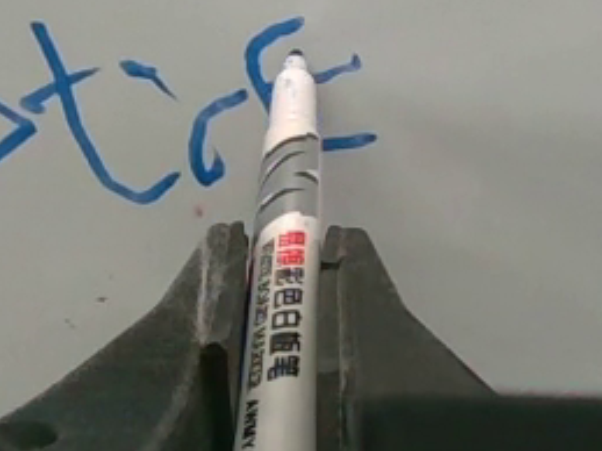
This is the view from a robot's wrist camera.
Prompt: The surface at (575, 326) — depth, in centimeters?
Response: 23.5 centimeters

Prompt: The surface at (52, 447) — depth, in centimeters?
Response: 7.2 centimeters

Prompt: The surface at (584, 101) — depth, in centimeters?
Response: 20.2 centimeters

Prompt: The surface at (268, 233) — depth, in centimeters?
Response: 13.8 centimeters

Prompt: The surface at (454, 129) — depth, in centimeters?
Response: 20.8 centimeters

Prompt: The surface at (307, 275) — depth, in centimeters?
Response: 12.2 centimeters

